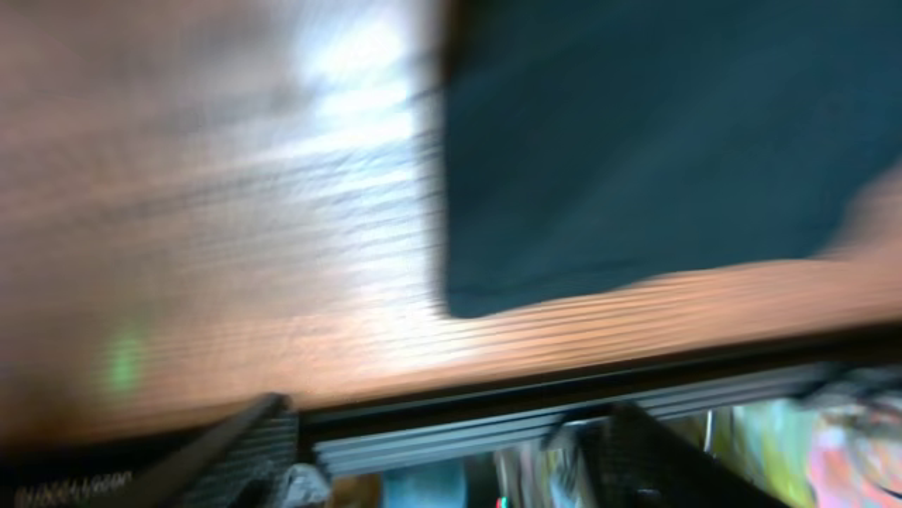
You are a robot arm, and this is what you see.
- Tool tip up/down in camera frame to the black fabric located at [674, 129]: Up.
